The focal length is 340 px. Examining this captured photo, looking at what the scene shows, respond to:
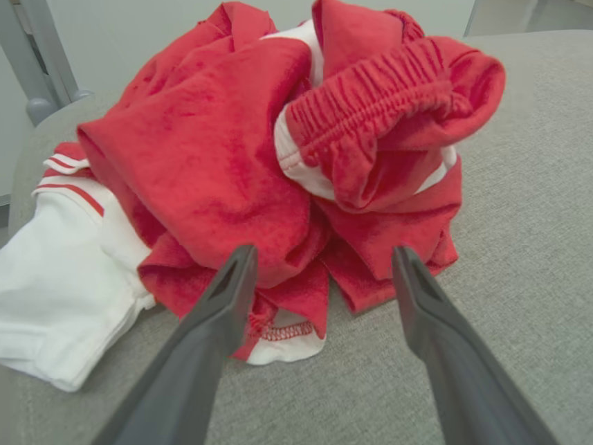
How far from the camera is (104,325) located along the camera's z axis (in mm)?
154

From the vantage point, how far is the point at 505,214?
0.689 ft

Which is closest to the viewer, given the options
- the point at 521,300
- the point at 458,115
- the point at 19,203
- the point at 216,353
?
the point at 216,353

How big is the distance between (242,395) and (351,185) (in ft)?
0.317

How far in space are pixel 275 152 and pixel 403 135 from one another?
4.8 cm

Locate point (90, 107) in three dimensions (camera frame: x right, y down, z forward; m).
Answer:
(-0.192, -0.107, 0.323)

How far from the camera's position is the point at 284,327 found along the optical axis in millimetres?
153

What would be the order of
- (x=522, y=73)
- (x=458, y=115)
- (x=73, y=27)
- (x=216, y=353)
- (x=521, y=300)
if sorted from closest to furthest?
(x=216, y=353) < (x=458, y=115) < (x=521, y=300) < (x=522, y=73) < (x=73, y=27)

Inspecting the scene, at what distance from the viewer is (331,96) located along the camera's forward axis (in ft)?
0.344

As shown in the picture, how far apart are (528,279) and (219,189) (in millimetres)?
169

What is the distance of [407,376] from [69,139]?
0.305 m

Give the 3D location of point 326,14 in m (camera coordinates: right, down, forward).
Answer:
(0.011, -0.078, 0.127)

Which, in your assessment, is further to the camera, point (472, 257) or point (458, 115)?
point (472, 257)

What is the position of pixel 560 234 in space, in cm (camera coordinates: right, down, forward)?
(16.5, 0.7, 20.3)

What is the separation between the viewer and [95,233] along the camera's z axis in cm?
18.5

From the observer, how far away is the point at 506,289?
0.568ft

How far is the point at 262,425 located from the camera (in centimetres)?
13.2

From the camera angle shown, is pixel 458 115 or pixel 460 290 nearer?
pixel 458 115

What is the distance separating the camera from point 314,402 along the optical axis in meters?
0.136

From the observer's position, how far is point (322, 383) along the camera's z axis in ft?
0.461

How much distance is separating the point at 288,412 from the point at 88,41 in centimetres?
64.3

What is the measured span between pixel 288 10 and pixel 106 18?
12.85 inches

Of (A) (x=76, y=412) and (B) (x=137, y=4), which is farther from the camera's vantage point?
(B) (x=137, y=4)
